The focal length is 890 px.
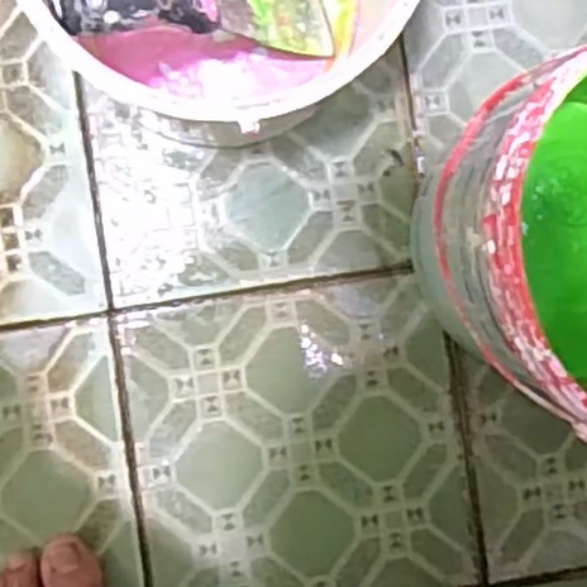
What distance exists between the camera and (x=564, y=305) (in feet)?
1.840

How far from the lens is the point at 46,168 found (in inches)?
21.44

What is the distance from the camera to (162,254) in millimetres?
552

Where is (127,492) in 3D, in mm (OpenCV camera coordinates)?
(-101, 120, 559)

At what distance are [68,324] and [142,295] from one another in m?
0.047

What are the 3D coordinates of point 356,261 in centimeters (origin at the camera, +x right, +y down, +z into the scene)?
(3.9, -2.1, 56.0)

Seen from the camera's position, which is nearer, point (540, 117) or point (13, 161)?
point (540, 117)

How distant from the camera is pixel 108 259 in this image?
54.9cm

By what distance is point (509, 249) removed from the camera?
0.371m

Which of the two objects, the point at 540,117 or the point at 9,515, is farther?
the point at 9,515

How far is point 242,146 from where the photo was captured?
0.550 m

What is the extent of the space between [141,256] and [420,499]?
23.1 cm

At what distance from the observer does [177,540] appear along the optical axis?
1.842ft

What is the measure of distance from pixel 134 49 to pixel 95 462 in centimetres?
25.2

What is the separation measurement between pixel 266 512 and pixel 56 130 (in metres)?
0.267

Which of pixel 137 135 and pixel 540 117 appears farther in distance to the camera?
pixel 137 135

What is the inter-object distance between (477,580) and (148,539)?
8.12 inches

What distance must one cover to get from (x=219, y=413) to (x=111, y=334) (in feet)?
0.267

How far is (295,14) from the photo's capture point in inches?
20.23

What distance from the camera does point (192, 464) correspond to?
560 mm

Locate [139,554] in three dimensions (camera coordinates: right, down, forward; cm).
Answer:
(-9.3, 15.7, 56.2)
